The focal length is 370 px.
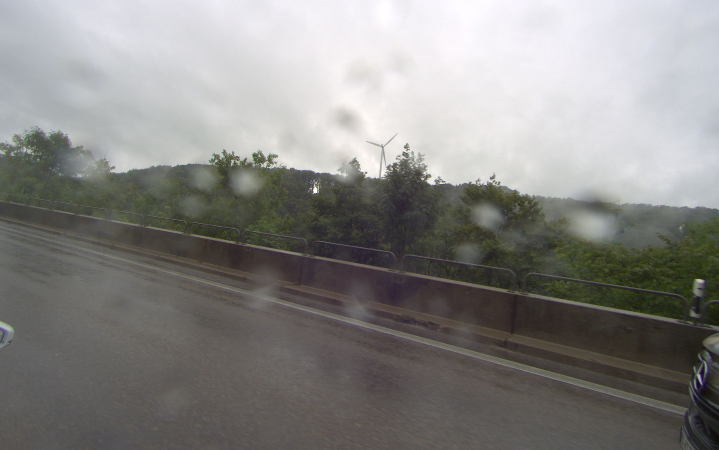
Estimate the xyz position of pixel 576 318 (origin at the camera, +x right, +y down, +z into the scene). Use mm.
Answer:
(3607, 1349, 6204)

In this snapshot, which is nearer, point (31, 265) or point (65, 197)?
point (31, 265)

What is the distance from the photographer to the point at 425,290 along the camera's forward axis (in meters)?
7.56

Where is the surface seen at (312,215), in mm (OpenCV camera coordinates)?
(-2477, -960, 18977)

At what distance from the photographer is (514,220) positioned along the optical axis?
17277mm

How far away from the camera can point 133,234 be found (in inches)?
517

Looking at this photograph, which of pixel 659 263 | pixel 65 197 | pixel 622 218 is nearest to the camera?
pixel 659 263

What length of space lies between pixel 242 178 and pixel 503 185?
13567mm

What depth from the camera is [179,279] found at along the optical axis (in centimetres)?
849

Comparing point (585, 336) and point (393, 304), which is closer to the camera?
point (585, 336)

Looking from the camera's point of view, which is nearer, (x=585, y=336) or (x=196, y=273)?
(x=585, y=336)

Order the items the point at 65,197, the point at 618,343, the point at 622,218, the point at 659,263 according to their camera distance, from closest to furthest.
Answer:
the point at 618,343, the point at 659,263, the point at 622,218, the point at 65,197

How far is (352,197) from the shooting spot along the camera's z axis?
1648 cm

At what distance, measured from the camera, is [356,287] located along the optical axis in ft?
27.5

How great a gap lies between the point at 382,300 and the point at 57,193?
31.6 m

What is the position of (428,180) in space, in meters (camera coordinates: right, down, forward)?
(2.61, -2.02, 14.34)

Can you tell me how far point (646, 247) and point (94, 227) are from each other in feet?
62.4

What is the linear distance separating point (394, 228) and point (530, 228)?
7342mm

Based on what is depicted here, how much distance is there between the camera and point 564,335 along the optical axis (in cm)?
622

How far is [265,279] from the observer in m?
9.52

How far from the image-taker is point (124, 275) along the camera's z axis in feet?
26.2

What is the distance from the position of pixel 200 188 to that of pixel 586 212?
21855 millimetres

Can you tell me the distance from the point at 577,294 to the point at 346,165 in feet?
33.3
